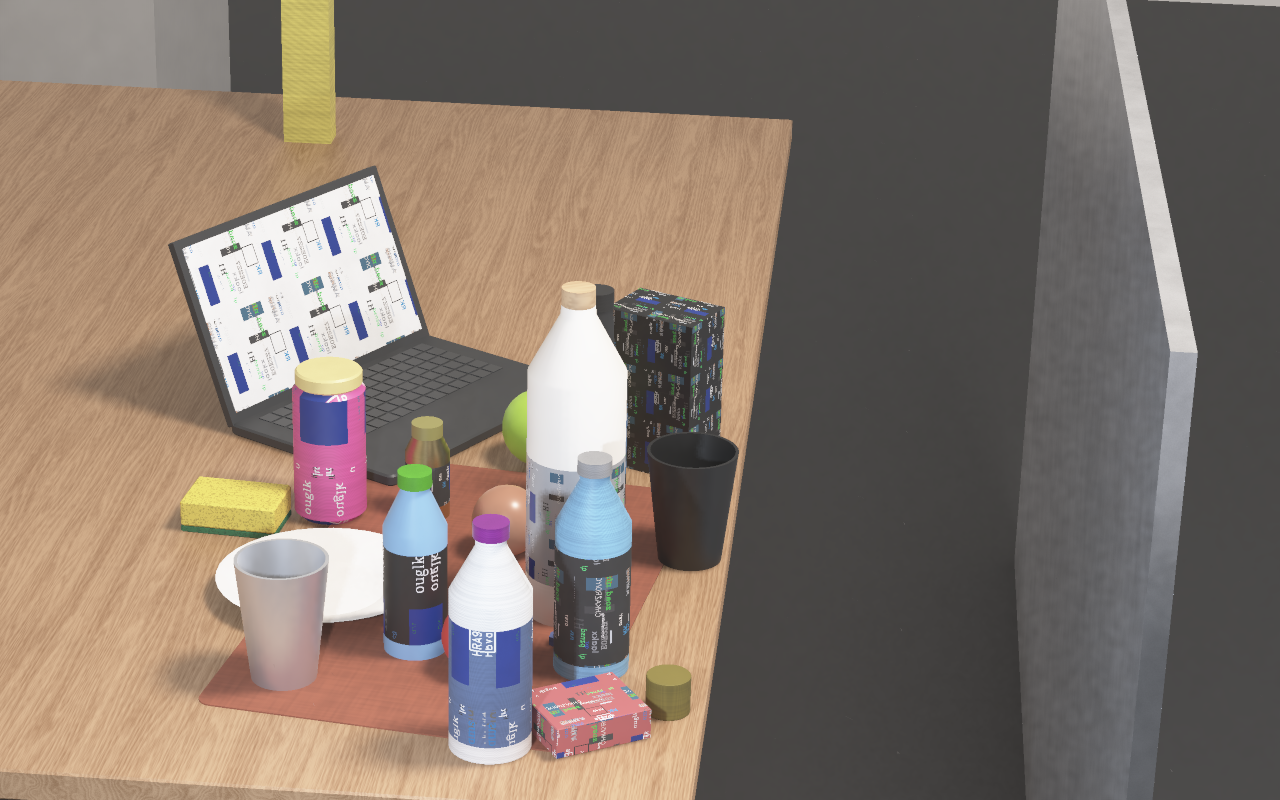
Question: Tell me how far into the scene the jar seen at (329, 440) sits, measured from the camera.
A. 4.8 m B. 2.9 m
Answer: B.

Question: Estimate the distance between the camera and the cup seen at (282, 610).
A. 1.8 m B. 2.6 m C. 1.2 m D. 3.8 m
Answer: B.

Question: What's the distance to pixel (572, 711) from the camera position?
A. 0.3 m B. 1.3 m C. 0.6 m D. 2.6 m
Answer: D.

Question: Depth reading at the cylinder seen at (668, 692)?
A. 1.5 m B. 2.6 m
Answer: B.

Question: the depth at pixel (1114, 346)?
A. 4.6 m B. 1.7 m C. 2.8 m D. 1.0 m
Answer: C.

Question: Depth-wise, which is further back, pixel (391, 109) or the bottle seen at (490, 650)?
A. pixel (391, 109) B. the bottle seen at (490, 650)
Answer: A.

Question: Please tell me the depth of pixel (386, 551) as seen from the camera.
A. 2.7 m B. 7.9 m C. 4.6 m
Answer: A.

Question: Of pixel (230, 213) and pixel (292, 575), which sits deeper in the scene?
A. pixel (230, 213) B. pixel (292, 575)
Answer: A.

